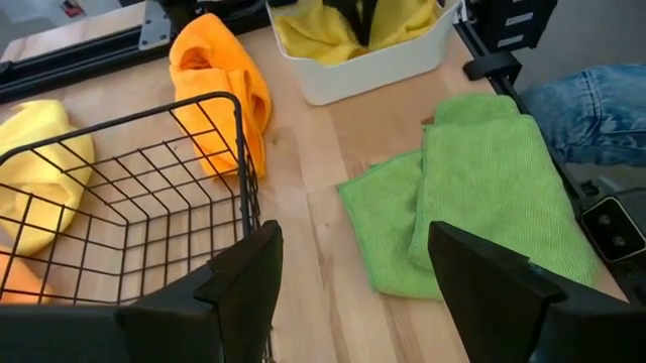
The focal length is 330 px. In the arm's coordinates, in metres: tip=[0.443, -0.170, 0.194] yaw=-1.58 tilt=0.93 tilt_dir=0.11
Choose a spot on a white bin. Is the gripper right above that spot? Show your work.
White bin: at (373, 61)
Going straight down, the gripper lands at: (374, 332)
Gap right in the image ≈ 0.023 m
Gap up in the image ≈ 0.267 m
Image right, in the arm's axes = (cos(yaw), sin(yaw)) = (cos(-1.58), sin(-1.58)) = (-0.009, -1.000)
Image up, in the arm's axes = (-sin(yaw), cos(yaw)) = (1.000, -0.009)
Move = gap right × image right + gap up × image up = 0.023 × (-0.009, -1.000) + 0.267 × (1.000, -0.009) = (0.267, -0.025) m
New position = tip + move = (0.443, -0.170) + (0.267, -0.025) = (0.710, -0.195) m
Distance to move = √(0.267² + (-0.025)²) = 0.268 m
Lined up (within 0.02 m)? 0.268 ≥ 0.02, so no
